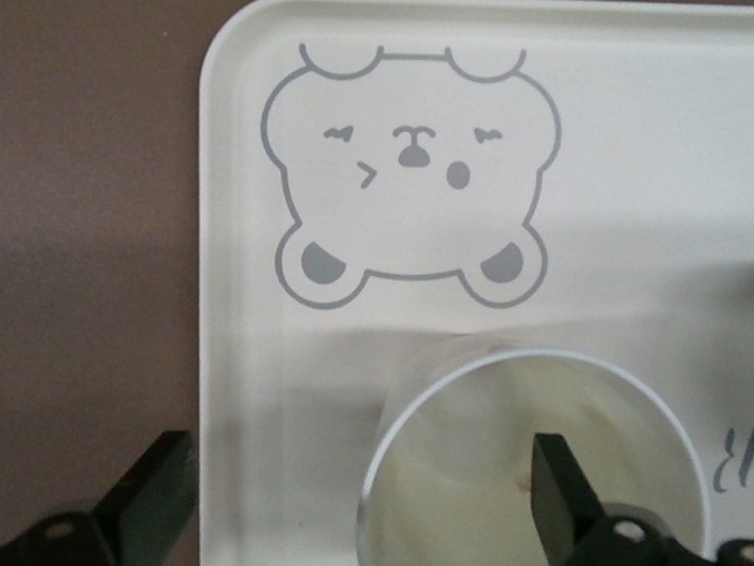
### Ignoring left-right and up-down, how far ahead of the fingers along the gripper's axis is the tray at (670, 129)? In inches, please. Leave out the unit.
2.3

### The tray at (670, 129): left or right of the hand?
right

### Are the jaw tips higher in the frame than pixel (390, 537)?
yes

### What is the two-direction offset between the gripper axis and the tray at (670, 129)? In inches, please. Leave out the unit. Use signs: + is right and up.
4.2, 3.9

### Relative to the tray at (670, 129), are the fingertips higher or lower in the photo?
lower

